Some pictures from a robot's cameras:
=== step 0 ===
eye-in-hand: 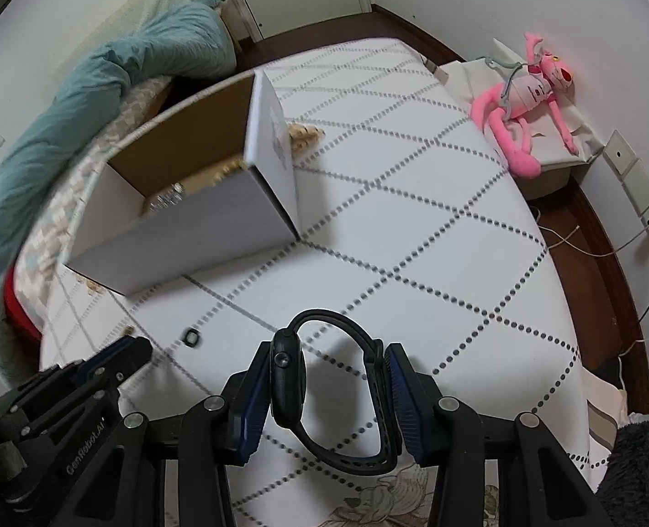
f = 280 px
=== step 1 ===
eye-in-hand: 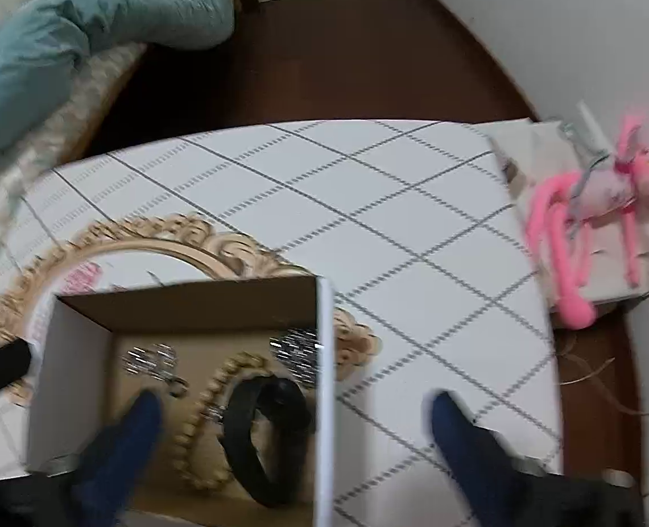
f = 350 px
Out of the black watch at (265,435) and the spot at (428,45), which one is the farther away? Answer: The spot at (428,45)
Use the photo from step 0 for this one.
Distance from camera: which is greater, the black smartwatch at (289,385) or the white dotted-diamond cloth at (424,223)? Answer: The white dotted-diamond cloth
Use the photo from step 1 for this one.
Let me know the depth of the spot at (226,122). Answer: 1032 millimeters
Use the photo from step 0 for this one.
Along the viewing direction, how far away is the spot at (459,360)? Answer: 125 millimeters
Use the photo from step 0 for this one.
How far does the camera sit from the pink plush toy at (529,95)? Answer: 428 millimeters
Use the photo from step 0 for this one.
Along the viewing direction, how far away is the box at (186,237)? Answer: 155 millimeters
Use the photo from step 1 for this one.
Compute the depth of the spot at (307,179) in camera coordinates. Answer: 289 millimeters
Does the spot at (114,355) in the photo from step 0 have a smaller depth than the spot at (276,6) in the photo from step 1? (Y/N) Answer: Y
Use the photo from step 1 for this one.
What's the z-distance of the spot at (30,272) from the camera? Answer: 272 millimeters
